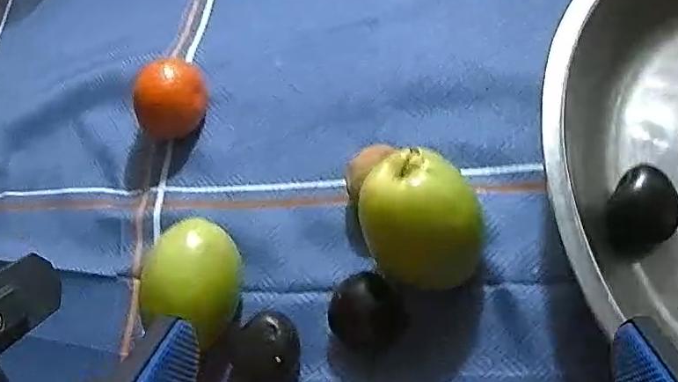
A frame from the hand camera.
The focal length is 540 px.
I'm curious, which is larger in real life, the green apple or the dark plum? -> green apple
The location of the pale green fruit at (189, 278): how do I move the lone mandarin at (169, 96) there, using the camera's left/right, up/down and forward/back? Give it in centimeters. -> right 2.7, down 7.0, back 4.2
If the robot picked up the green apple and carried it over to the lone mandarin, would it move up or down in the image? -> up
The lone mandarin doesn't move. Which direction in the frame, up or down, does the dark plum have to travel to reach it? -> up
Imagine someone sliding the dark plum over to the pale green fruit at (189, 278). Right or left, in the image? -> left
